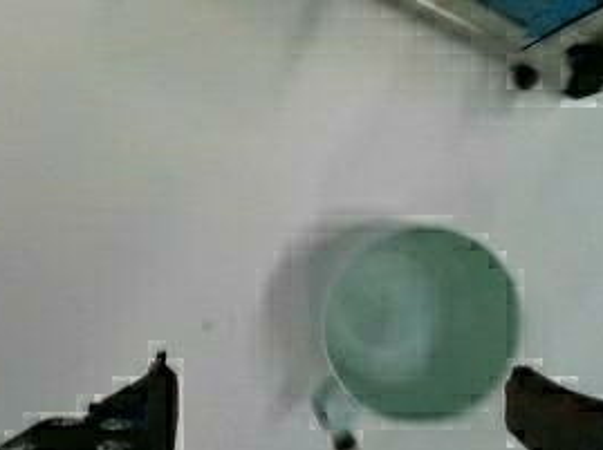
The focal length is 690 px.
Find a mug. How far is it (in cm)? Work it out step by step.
Position in the image: (415, 303)
Edge pixels: (315, 332), (517, 327)
Size in the image = √((517 - 315)² + (332 - 327)²) = 202 px
True size ≈ 12.4 cm
Depth = focal length × true size / size in the image = 690 × 12.4 / 202 = 42.4 cm
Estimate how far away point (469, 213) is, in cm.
45.5
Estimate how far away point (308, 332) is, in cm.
44.8
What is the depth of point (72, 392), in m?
0.45
